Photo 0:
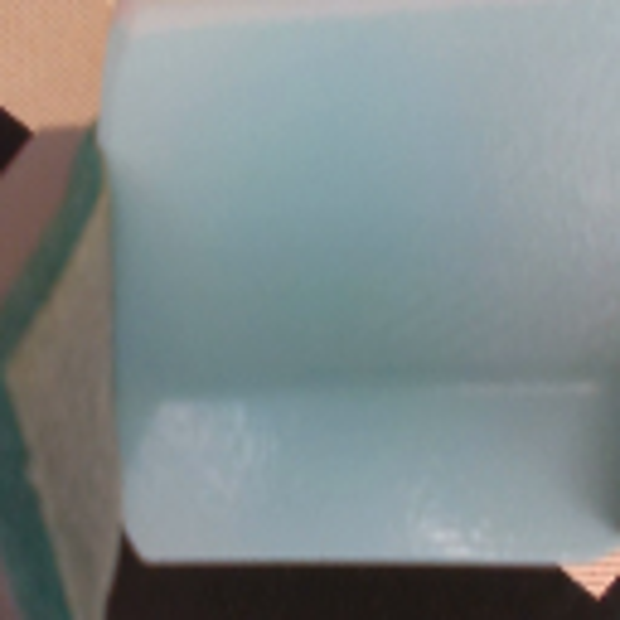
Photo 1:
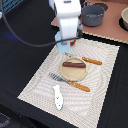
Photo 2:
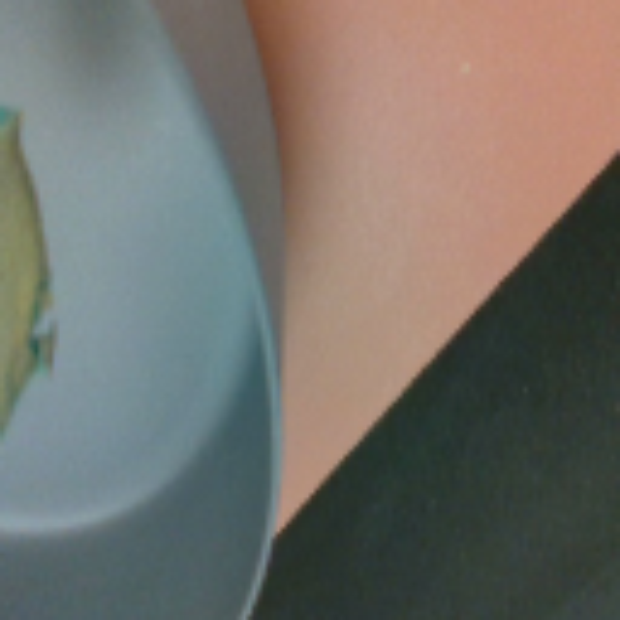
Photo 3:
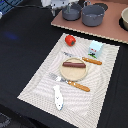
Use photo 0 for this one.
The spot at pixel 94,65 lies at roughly 0.206 m from the camera.
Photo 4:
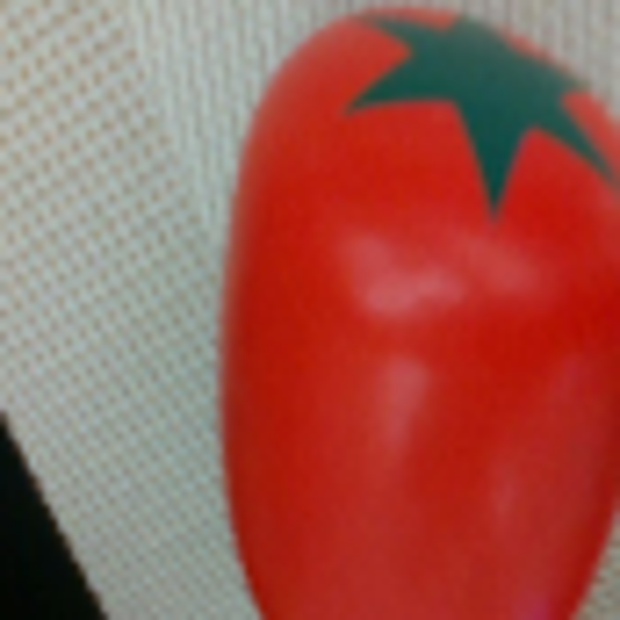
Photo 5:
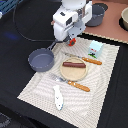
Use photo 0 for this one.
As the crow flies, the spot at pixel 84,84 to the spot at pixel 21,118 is 0.025 m.
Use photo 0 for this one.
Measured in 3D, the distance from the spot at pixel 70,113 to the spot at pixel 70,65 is 0.012 m.
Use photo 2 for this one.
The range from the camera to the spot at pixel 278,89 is 0.105 m.
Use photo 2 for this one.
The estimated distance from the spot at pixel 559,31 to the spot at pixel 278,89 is 0.049 m.
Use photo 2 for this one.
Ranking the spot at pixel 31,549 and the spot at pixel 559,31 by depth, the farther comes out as the spot at pixel 31,549.
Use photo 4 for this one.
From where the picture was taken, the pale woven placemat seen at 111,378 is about 0.134 m away.
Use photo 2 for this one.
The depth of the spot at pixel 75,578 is 0.131 m.
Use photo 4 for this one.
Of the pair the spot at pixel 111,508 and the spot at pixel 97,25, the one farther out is the spot at pixel 111,508.
